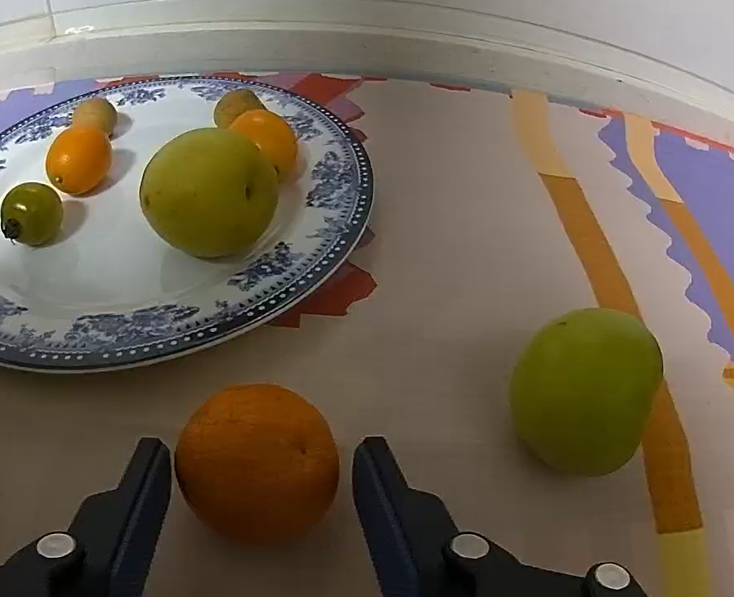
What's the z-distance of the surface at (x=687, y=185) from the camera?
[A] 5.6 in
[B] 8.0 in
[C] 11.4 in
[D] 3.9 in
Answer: C
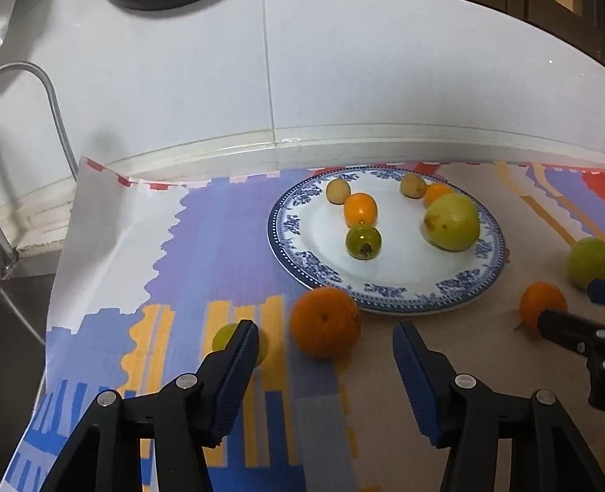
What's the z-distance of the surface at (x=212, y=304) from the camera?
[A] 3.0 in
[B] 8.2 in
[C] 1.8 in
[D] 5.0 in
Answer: B
